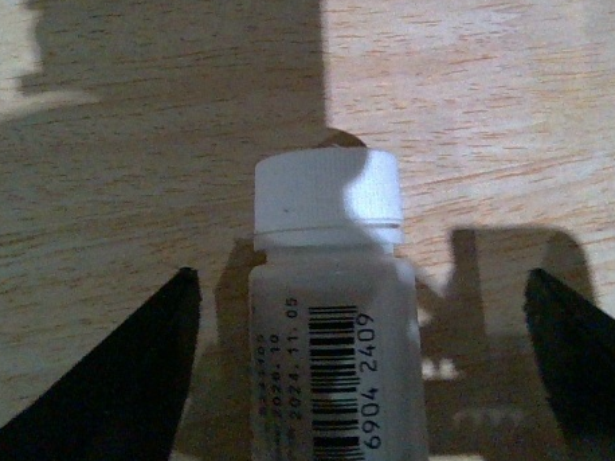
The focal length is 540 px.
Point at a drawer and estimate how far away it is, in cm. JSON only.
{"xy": [493, 16], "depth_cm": 12.5}
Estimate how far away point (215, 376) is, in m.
0.11
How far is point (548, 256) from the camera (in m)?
0.12
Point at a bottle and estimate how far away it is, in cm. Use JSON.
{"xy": [332, 366], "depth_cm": 8.2}
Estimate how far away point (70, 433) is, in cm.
6.2
